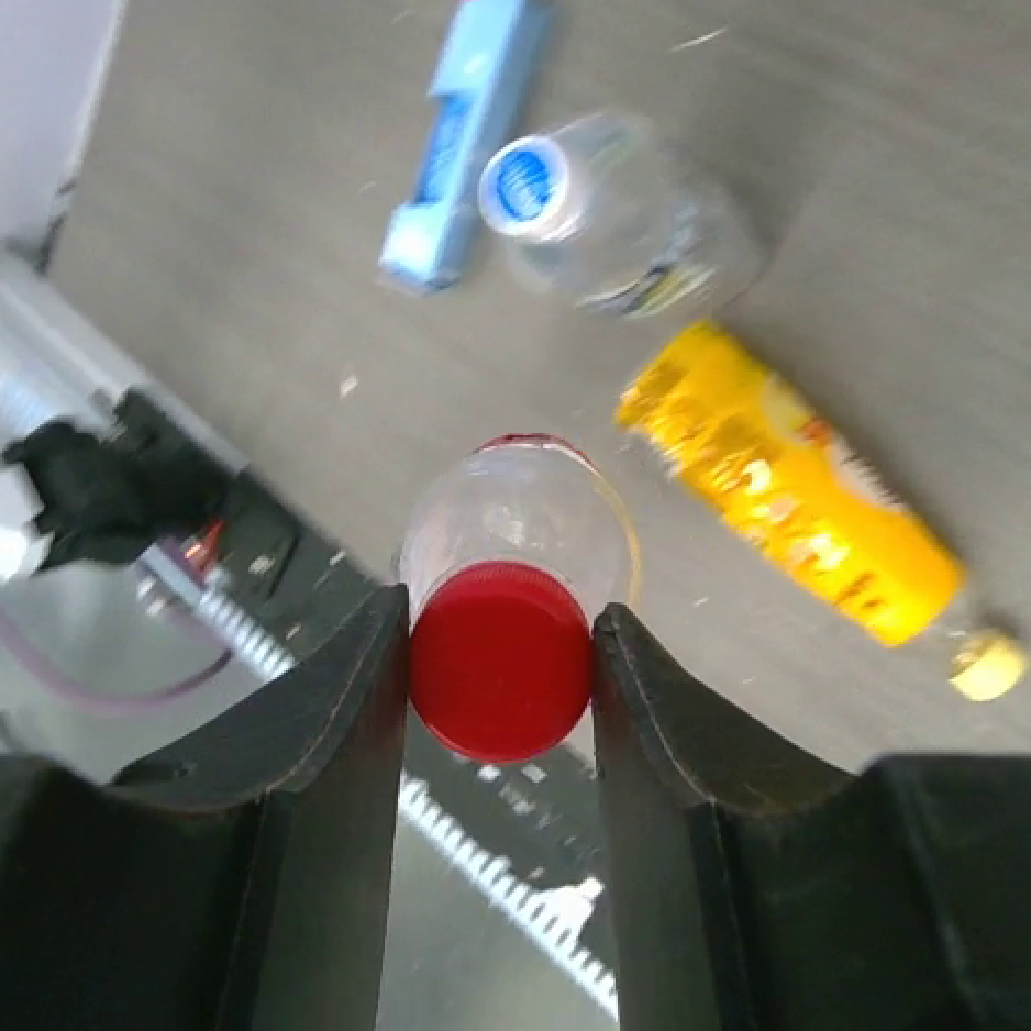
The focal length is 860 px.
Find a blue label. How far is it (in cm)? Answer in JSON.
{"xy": [522, 174], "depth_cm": 27.9}
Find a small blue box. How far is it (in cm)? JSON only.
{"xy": [493, 47], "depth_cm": 45.6}
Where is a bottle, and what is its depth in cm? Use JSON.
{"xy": [614, 223], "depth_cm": 29.8}
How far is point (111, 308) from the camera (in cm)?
67.5
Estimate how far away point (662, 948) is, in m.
0.076
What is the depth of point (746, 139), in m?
0.432
